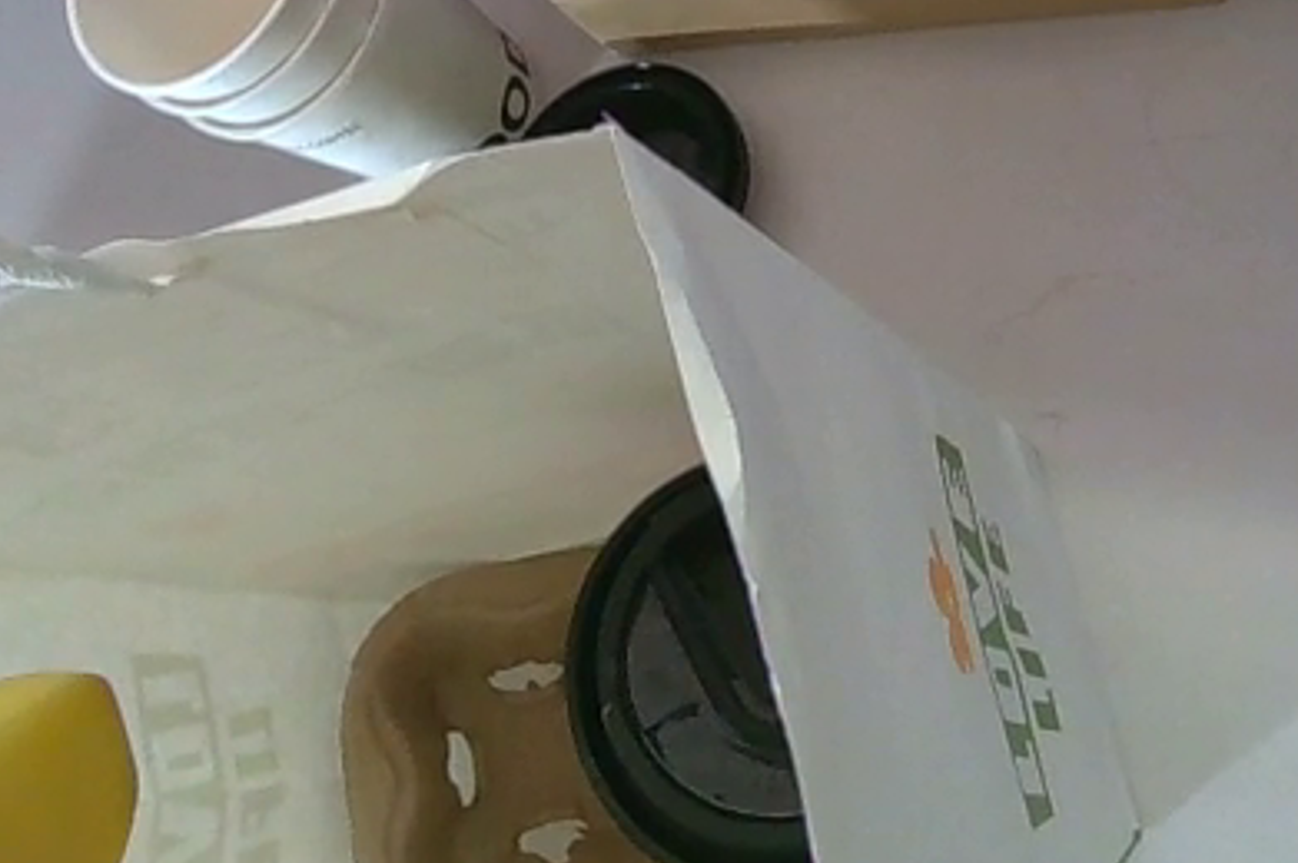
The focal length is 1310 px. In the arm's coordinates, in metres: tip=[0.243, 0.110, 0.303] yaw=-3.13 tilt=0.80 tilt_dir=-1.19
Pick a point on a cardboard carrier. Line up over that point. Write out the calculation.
Cardboard carrier: pixel (459, 788)
Going straight down, the gripper lands at: (1139, 662)
Error right in the picture ≈ -0.192 m
Error up in the picture ≈ -0.039 m
Picture right, in the arm's axes = (cos(yaw), sin(yaw)) = (cos(-3.13), sin(-3.13)) = (-1.000, -0.012)
Picture up, in the arm's axes = (-sin(yaw), cos(yaw)) = (0.012, -1.000)
Move = error right × picture right + error up × picture up = -0.192 × (-1.000, -0.012) + (-0.039) × (0.012, -1.000) = (0.192, 0.041) m
Goal = tip + move = (0.243, 0.110) + (0.192, 0.041) = (0.435, 0.151) m
Length of the move = √(0.192² + 0.041²) = 0.196 m
Lined up already (within 0.02 m)? 0.196 ≥ 0.02, so no
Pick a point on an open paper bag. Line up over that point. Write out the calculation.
Open paper bag: pixel (297, 393)
Going straight down, the gripper lands at: (1139, 662)
Error right in the picture ≈ -0.126 m
Error up in the picture ≈ 0.047 m
Picture right, in the arm's axes = (cos(yaw), sin(yaw)) = (cos(-3.13), sin(-3.13)) = (-1.000, -0.012)
Picture up, in the arm's axes = (-sin(yaw), cos(yaw)) = (0.012, -1.000)
Move = error right × picture right + error up × picture up = -0.126 × (-1.000, -0.012) + 0.047 × (0.012, -1.000) = (0.127, -0.045) m
Goal = tip + move = (0.243, 0.110) + (0.127, -0.045) = (0.370, 0.065) m
Length of the move = √(0.127² + (-0.045)²) = 0.135 m
Lined up already (within 0.02 m)? 0.135 ≥ 0.02, so no
